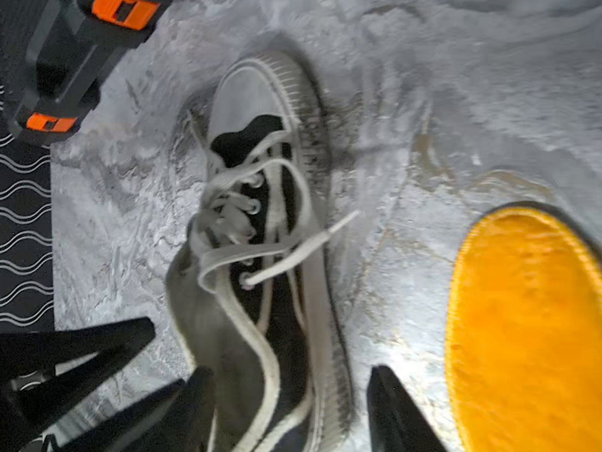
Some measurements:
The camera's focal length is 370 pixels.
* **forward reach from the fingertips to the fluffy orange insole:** 5 cm
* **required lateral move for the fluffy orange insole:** right
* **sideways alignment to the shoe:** left: 3 cm
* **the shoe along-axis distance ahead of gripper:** 9 cm
